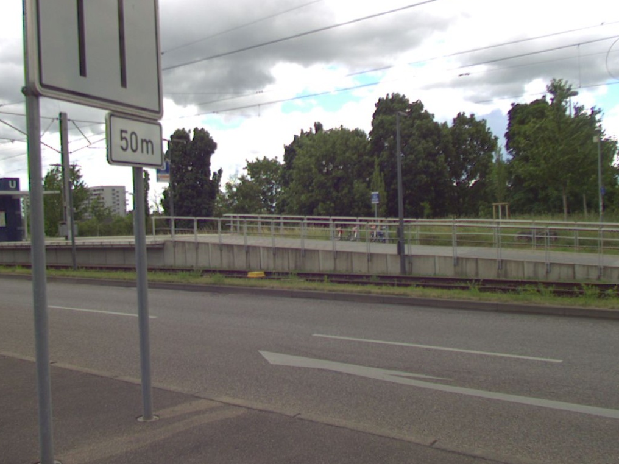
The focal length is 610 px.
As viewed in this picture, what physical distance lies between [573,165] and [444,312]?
28.9 m

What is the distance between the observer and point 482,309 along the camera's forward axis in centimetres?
1039

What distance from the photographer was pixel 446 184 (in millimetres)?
45182

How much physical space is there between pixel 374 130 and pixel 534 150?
1283 centimetres

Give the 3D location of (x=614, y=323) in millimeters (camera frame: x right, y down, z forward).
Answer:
(4209, 1229, 8958)

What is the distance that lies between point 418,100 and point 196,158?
2142 centimetres

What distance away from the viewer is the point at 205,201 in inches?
2217

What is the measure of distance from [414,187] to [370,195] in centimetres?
529

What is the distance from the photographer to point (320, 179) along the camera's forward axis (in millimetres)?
43123

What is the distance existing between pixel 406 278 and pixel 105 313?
9.02 m

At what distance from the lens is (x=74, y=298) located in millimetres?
12803

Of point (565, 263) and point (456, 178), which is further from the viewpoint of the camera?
point (456, 178)

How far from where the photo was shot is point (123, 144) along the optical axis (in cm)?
389

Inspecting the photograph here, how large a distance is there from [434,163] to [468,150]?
4.28 metres

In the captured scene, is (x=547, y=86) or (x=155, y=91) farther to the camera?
(x=547, y=86)

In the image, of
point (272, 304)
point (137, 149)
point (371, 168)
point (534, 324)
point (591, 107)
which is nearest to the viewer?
point (137, 149)

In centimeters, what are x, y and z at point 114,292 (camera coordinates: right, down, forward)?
(-459, 139, 1392)

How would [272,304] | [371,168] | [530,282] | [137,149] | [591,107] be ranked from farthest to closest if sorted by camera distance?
[371,168]
[591,107]
[530,282]
[272,304]
[137,149]

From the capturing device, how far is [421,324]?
9.04 metres

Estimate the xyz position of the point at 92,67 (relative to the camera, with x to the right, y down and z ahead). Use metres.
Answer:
(-1.33, -0.98, 3.60)

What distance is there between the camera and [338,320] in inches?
371

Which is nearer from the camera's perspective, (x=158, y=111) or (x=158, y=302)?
(x=158, y=111)

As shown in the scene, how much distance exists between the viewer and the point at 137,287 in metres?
14.7
